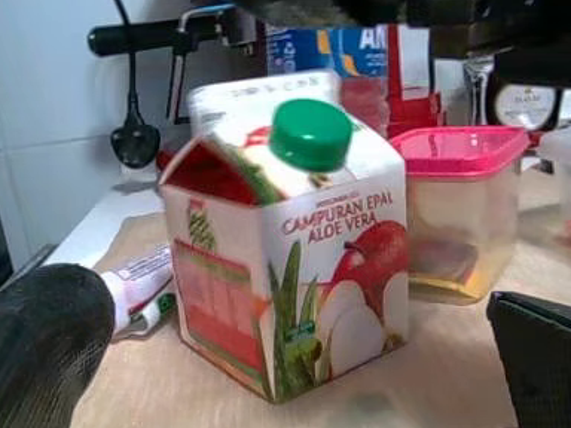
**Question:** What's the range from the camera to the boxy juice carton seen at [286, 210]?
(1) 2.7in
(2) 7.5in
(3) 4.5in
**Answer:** (2)

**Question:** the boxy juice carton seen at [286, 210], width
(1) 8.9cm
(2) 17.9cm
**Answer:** (1)

